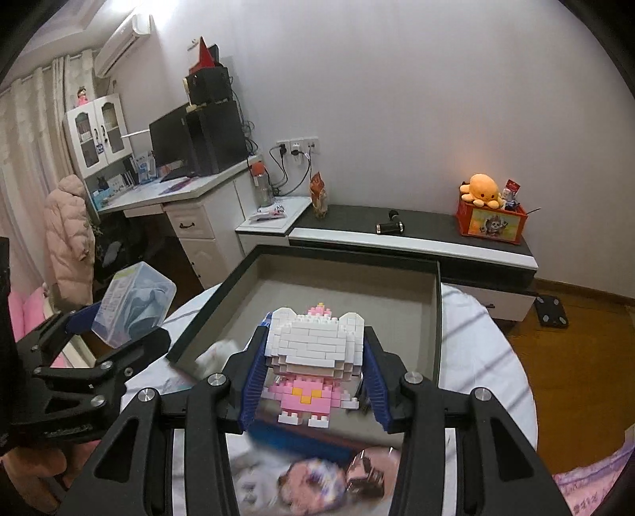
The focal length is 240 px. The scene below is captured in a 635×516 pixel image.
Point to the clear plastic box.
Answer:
(133, 304)

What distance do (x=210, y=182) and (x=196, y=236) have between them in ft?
0.94

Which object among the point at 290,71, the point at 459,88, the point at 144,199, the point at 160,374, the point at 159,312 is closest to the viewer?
the point at 159,312

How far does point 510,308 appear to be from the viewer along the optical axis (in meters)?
0.87

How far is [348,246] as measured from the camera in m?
1.04

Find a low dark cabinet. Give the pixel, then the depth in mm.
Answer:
(413,234), 1005 mm

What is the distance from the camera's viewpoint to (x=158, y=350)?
0.12m

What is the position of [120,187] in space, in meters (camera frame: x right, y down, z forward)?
(-1.844, -0.811, 1.701)

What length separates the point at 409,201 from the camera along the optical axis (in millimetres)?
1172

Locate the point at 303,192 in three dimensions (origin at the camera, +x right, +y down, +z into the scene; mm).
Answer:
(-56, -460, 1367)

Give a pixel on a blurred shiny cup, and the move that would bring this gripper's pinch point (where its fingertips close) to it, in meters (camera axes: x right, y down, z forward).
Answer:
(365, 476), offset (0.038, 0.114, 0.001)

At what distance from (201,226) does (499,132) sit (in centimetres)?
150.4

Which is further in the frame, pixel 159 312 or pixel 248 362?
pixel 159 312

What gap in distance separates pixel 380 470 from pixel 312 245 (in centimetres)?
102.0

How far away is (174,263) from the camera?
6.275 ft

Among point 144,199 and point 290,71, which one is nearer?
point 290,71

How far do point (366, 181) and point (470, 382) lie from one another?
1.16m

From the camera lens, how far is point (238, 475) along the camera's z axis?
0.17 m

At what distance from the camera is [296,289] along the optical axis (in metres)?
0.37

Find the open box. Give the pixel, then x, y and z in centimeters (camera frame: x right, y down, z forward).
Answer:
[349,294], at (5.3, 3.2, 34.8)

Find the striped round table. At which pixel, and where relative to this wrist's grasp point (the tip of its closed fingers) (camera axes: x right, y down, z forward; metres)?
(480, 330), offset (0.218, 0.039, 0.128)

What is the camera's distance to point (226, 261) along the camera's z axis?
3.955ft
